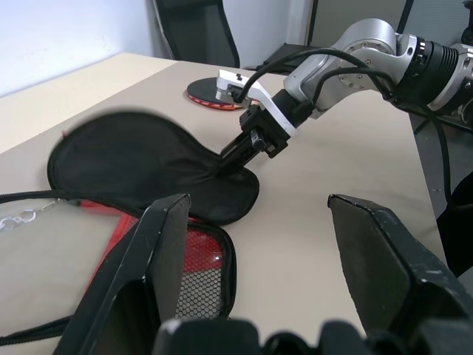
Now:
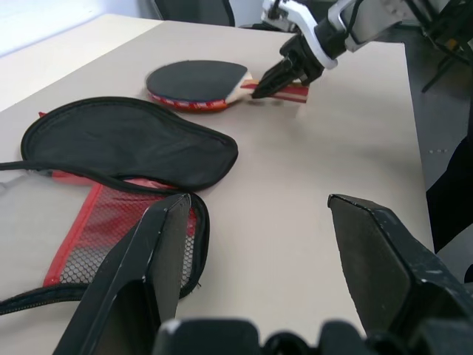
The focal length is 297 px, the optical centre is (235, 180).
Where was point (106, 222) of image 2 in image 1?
hidden
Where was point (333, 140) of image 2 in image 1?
[346, 179]
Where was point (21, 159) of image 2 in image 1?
[49, 188]
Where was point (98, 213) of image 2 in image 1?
hidden
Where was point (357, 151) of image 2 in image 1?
[369, 190]
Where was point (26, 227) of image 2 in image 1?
[55, 255]
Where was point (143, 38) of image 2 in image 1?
[159, 75]
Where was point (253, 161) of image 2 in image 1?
[272, 197]
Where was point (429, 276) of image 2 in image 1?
on the gripper
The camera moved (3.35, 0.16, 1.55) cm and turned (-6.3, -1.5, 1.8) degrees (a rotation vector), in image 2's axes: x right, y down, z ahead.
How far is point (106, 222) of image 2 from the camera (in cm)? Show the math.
Match in image 1: hidden, so can't triangulate
Depth ≈ 26.6 cm
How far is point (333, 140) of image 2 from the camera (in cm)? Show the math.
Match in image 1: (346, 179)
Lens distortion: small
Corrected for the turn = (346, 179) rotated by (6.3, 1.5, -1.8) degrees = (355, 142)
Parallax in x = 355 - 333 = 22 px
Pixels from centre = 355 - 235 = 120 px
Depth = (focal length × move right - pixels from centre × move ahead) / parallax = (297 × 3.35 - 120 × 1.55) / 22 = (994.95 - 186) / 22 = 808.95 / 22 = 36.8 cm
